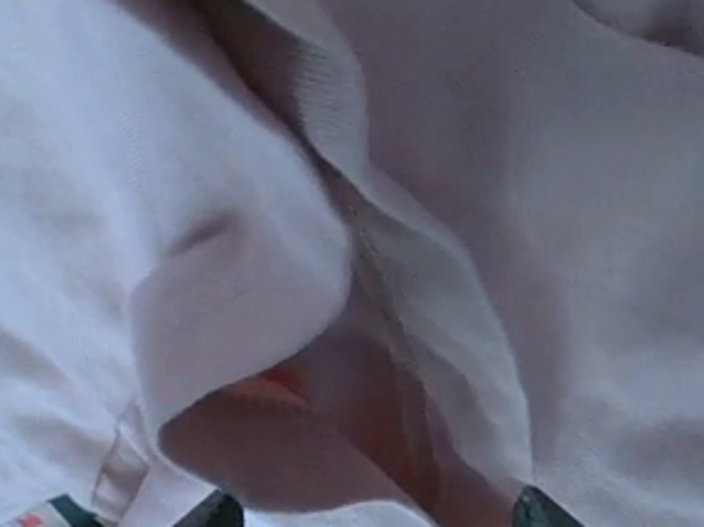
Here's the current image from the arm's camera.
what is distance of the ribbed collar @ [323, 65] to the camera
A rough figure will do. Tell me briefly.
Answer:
The distance between the lens and the ribbed collar @ [323, 65] is 13 centimetres.
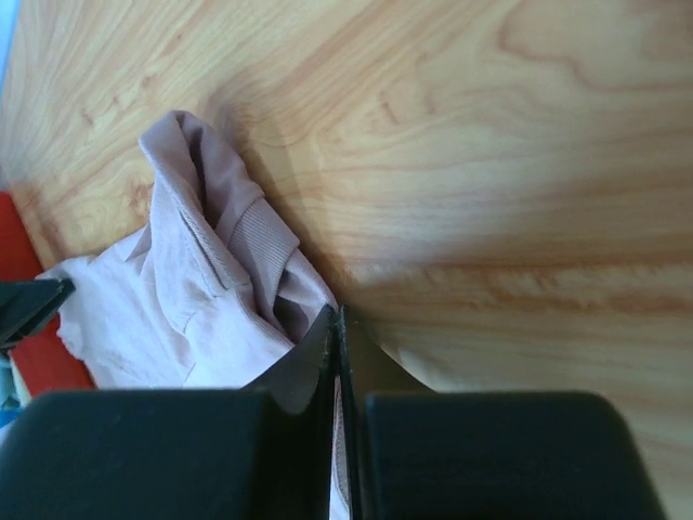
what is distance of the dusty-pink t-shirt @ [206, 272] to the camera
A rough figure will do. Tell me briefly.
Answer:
The distance between the lens and the dusty-pink t-shirt @ [206, 272] is 16 centimetres.
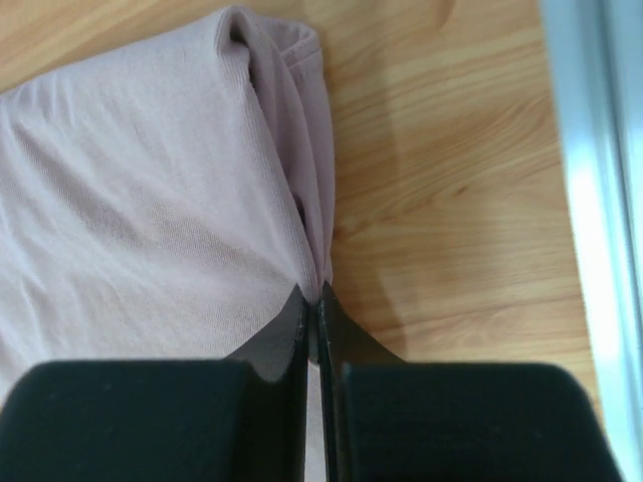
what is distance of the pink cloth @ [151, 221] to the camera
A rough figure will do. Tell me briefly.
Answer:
The distance between the lens and the pink cloth @ [151, 221] is 17 centimetres.
